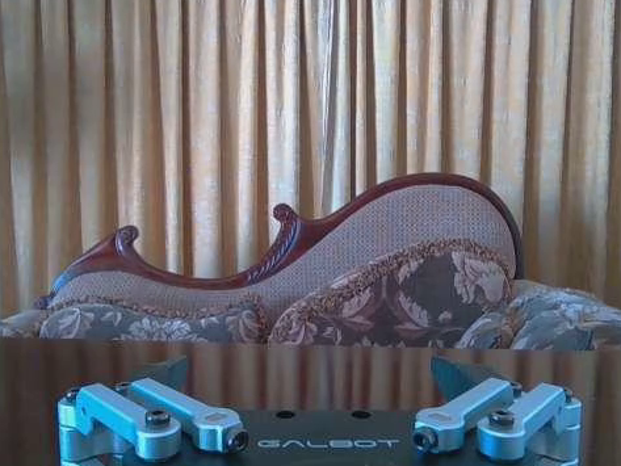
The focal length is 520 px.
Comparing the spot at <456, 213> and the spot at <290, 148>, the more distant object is the spot at <290, 148>.
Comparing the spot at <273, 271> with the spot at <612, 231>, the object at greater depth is the spot at <612, 231>.
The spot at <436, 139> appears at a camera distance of 2.32 meters.
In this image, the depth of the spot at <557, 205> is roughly 2.32 meters.
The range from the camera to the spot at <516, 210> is 2.31 meters.
